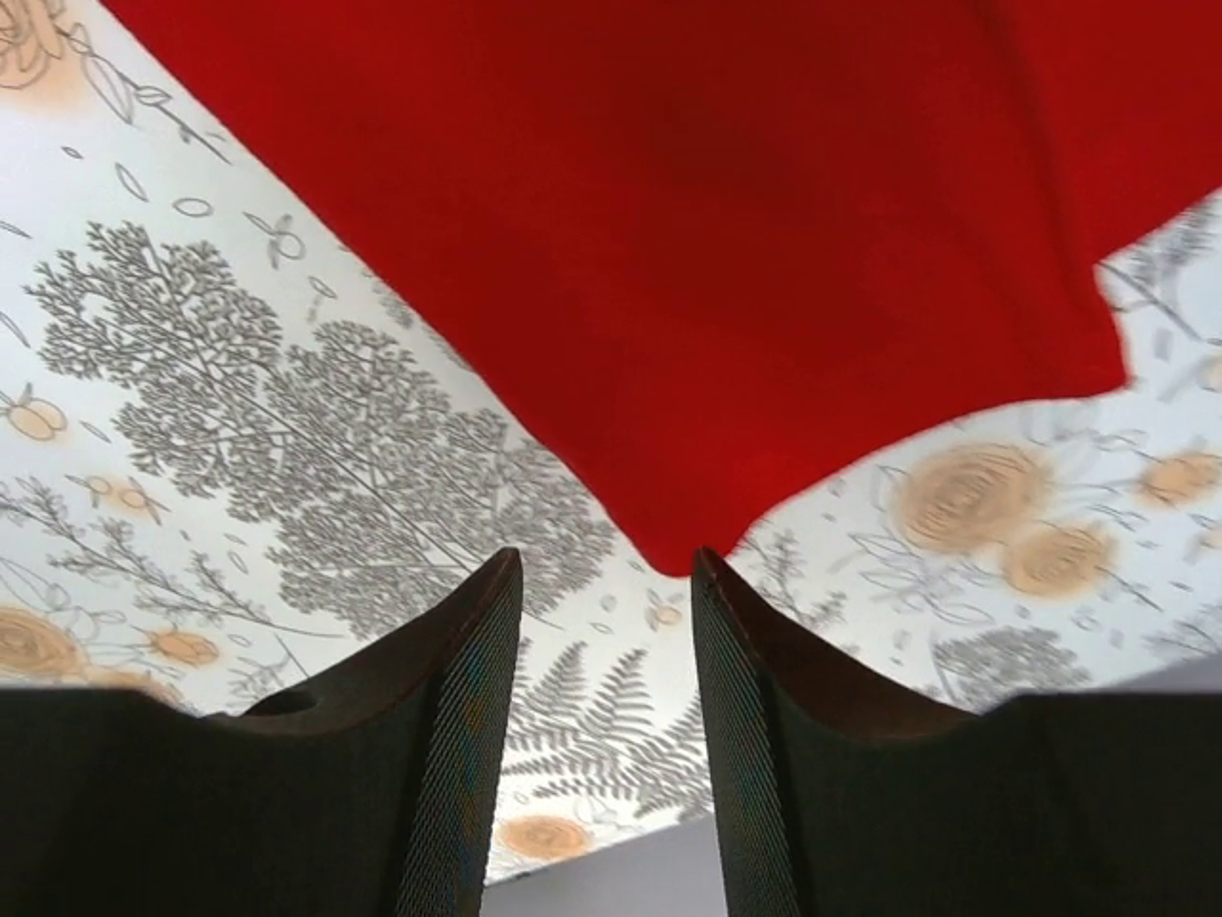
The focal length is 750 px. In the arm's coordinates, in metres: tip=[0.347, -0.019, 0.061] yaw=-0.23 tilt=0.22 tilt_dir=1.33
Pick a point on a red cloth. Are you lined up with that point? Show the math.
Red cloth: pixel (739, 243)
Where the gripper would land: (606, 426)
Error right in the image ≈ 0.029 m
Error up in the image ≈ 0.047 m
Image right, in the arm's axes = (cos(yaw), sin(yaw)) = (cos(-0.23), sin(-0.23)) = (0.974, -0.228)
Image up, in the arm's axes = (-sin(yaw), cos(yaw)) = (0.228, 0.974)
Move = error right × image right + error up × image up = 0.029 × (0.974, -0.228) + 0.047 × (0.228, 0.974) = (0.039, 0.039) m
Goal = tip + move = (0.347, -0.019) + (0.039, 0.039) = (0.386, 0.020) m
Length of the move = √(0.039² + 0.039²) = 0.055 m
Lined up (within 0.02 m)? 0.055 ≥ 0.02, so no
